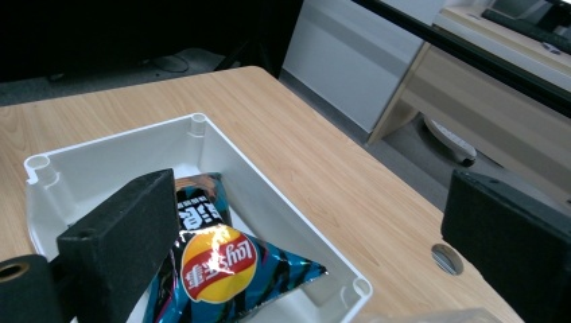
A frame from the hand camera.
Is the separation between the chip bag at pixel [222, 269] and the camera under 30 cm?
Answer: yes
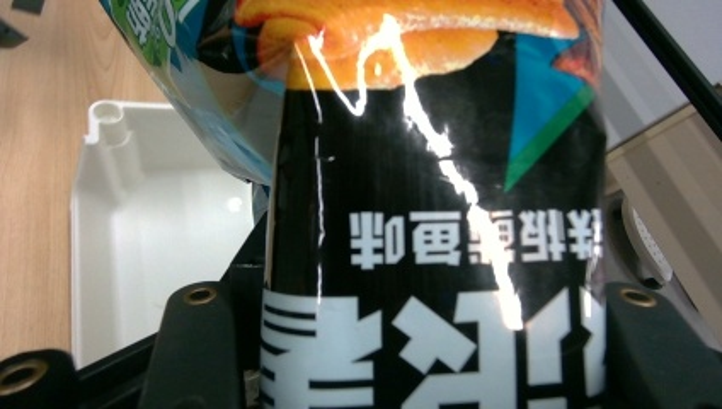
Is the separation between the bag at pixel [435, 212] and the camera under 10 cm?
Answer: yes
